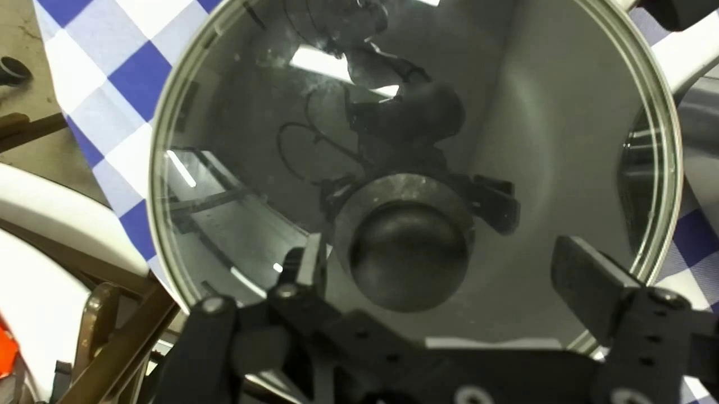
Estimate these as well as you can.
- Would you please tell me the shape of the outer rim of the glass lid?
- Round, like a circle.
- Find the distance between the point at (36, 54) and the knob at pixel (410, 258). (Unit: inches) A rough figure will do. Spell it out.
- Fifty inches.
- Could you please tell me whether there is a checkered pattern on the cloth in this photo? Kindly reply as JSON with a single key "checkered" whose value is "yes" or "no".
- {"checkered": "yes"}
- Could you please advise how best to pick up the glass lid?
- Please grip it firmly by the knob in its centre and lift it gently, as the glass could break if dropped.
- Could you estimate how far the point at (30, 124) is from the camera? (Unit: inches) A rough figure will do. Spell it out.
- Thirty-seven inches.
- What distance separates the knob at pixel (410, 258) from the camera? (Unit: inches) A rough figure will do. Spell it out.
- Six inches.
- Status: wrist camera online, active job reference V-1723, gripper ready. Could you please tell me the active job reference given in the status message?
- The active job reference is V-1723.
